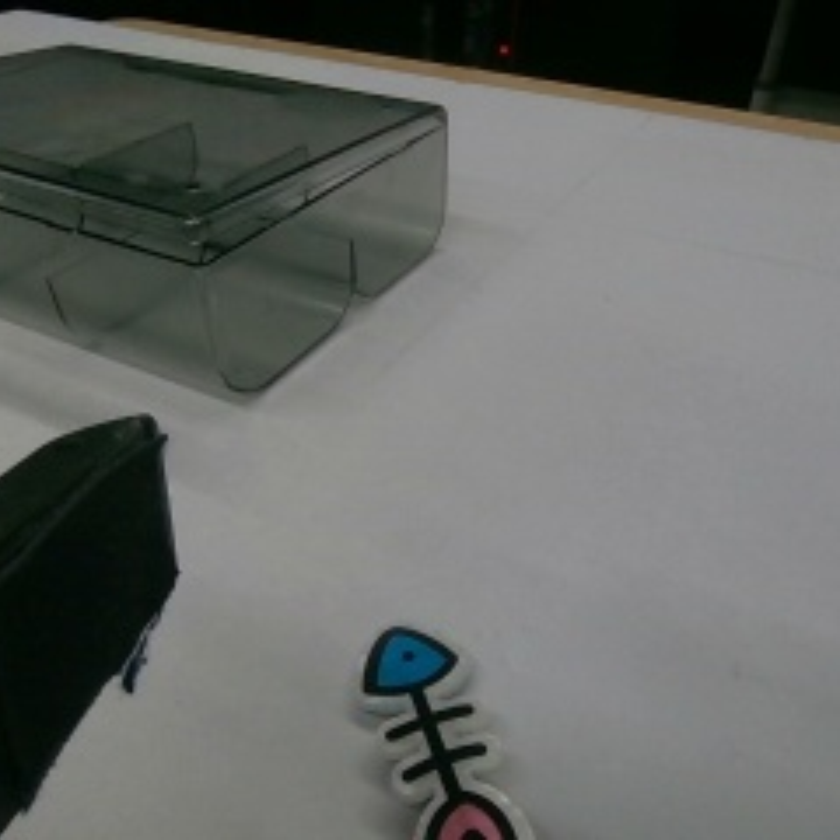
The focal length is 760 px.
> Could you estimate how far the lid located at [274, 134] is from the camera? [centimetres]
29.3 cm
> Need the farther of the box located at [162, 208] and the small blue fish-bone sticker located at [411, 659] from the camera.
the box
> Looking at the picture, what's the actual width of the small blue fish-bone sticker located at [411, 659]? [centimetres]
1.6 cm
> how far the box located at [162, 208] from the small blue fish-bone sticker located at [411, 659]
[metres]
0.117 m
